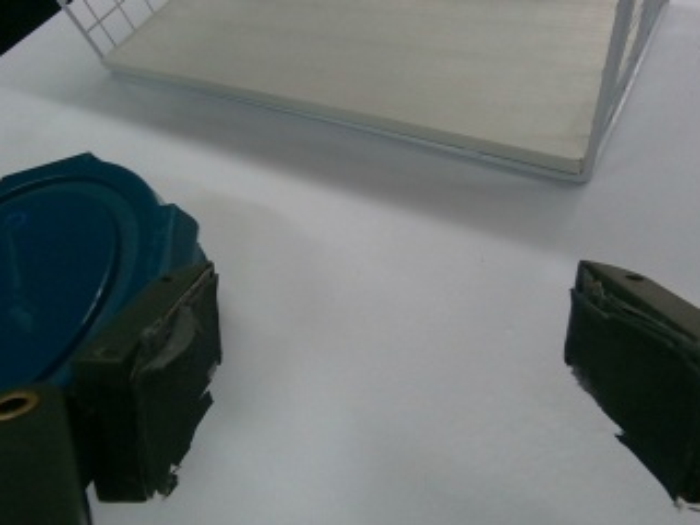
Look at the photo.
Find the distance between point (342, 47) and the camera.
(a) 79.8 centimeters
(b) 32.4 centimeters
(c) 50.8 centimeters

b

Is the distance from the camera to point (88, 364) greater than the distance to point (272, 372)?
(a) Yes
(b) No

b

Tell me how far into the scene point (438, 145) sits, measured from the camera.
(a) 26.7 centimeters
(b) 18.6 centimeters
(c) 38.2 centimeters
(d) 12.9 centimeters

a

Any idea how far point (29, 103) is from point (438, 145)?
(a) 22.6 centimeters
(b) 61.7 centimeters
(c) 37.3 centimeters

c

Give the depth of point (29, 103) relative to the camera.
(a) 41.9 centimeters
(b) 26.0 centimeters

a

